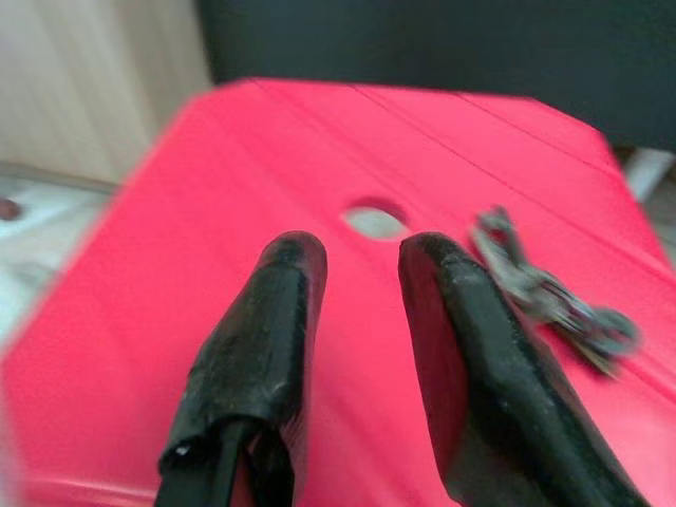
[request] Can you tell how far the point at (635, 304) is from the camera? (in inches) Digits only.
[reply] 6.6
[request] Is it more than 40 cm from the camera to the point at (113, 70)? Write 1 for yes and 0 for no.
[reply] 1
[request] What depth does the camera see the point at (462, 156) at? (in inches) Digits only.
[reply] 9.8
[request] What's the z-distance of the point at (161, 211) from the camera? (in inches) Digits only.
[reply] 8.3
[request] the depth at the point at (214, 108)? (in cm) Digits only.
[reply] 28.5
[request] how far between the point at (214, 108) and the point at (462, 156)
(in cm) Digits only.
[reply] 16.4
